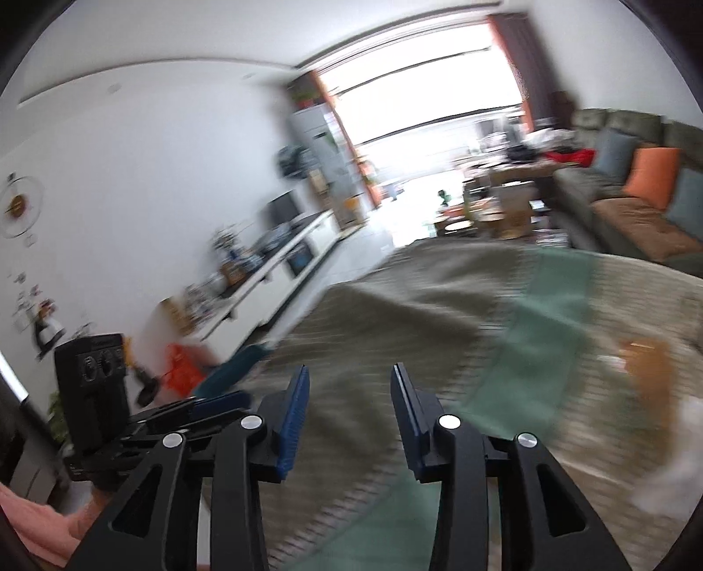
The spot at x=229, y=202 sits 2111 mm from the camera.
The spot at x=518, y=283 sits 251 mm from the camera.
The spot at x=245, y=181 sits 2285 mm from the camera.
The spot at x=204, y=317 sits 1652 mm from the camera.
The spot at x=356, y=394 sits 223 mm from the camera.
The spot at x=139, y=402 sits 1115 mm from the camera.
